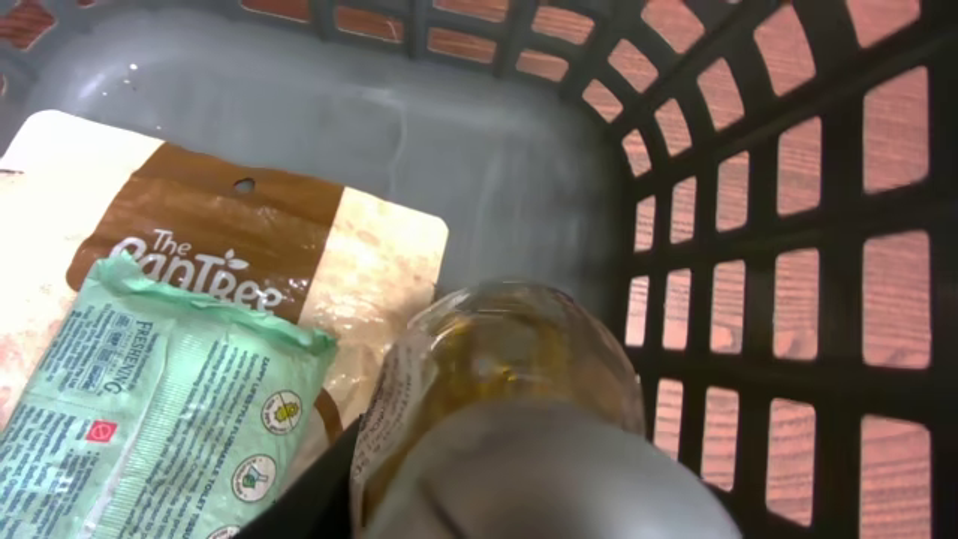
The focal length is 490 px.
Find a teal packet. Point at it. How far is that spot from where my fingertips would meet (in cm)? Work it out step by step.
Where the fingertips would meet: pixel (475, 442), depth ≈ 9.5 cm
Teal packet: pixel (151, 439), depth ≈ 13.3 cm
Ahead = object depth - fingertip depth = 13.3 - 9.5 = 3.8 cm
Right of the fingertips ≈ -9.0 cm
Down from the fingertips ≈ 1.3 cm
Distance = √(ahead² + right² + down²) = √(3.8² + (-9.0)² + 1.3²) = 9.9 cm
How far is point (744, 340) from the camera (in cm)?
13.2
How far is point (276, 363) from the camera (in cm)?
15.0
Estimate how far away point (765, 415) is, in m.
0.12
